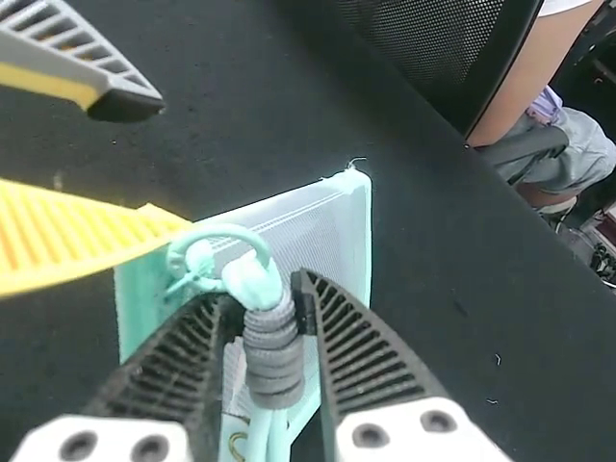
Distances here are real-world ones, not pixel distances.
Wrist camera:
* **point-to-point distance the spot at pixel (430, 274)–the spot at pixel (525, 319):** 94 mm
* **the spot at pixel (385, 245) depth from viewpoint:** 379 mm
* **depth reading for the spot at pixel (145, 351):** 99 mm
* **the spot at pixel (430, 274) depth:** 378 mm
